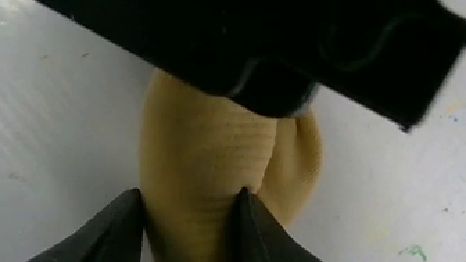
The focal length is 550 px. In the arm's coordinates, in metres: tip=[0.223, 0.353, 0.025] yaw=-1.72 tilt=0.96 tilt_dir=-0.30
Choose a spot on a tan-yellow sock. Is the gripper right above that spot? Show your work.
Tan-yellow sock: at (205, 149)
Where the gripper would land: (187, 206)
Gap right in the image: about 0.002 m
Gap up in the image: about 0.015 m
Image right, in the arm's axes = (cos(yaw), sin(yaw)) = (cos(-1.72), sin(-1.72)) = (-0.149, -0.989)
Image up, in the arm's axes = (-sin(yaw), cos(yaw)) = (0.989, -0.149)
Move = gap right * image right + gap up * image up = 0.002 * (-0.149, -0.989) + 0.015 * (0.989, -0.149) = (0.015, -0.004) m
New position = tip + move = (0.223, 0.353) + (0.015, -0.004) = (0.238, 0.349) m
Length of the move = sqrt(0.015^2 + (-0.004)^2) = 0.016 m
Lined up (within 0.02 m)? 0.016 < 0.02, so yes
